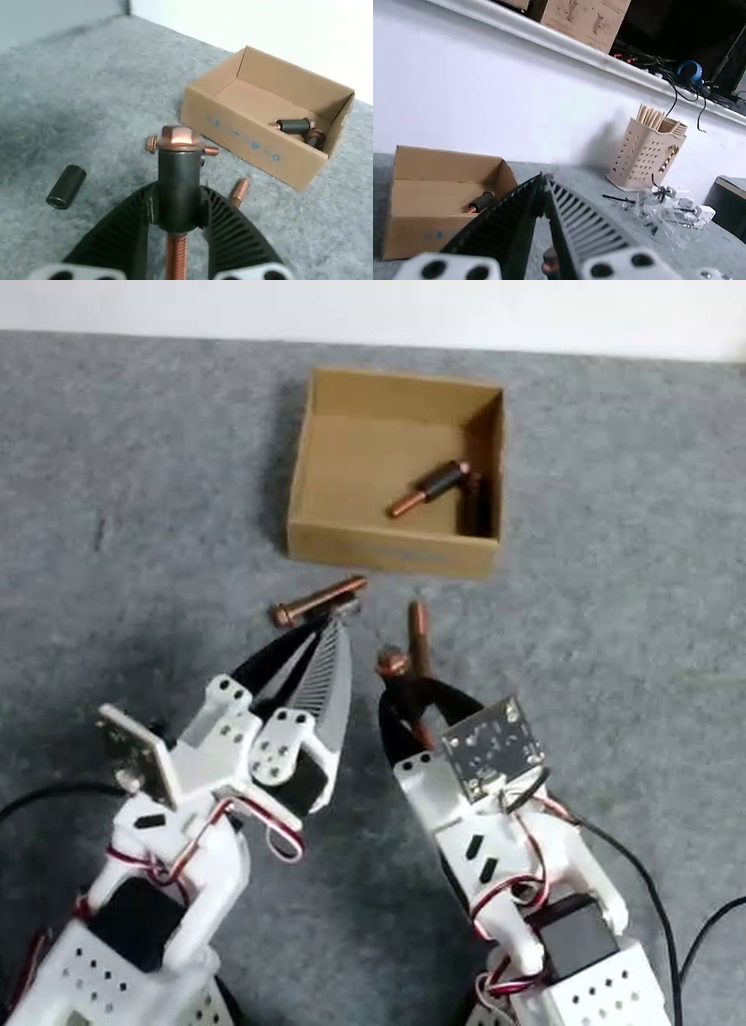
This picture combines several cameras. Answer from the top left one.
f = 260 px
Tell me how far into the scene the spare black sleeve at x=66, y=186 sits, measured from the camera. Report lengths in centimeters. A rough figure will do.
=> 21 centimeters
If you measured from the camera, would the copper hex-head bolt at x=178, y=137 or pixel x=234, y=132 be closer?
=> the copper hex-head bolt at x=178, y=137
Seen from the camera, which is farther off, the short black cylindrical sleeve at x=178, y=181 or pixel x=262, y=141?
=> pixel x=262, y=141
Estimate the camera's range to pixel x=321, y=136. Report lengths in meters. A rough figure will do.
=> 0.30 meters
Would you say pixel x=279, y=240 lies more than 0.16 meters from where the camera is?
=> yes
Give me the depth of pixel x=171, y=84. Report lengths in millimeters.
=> 364 millimeters
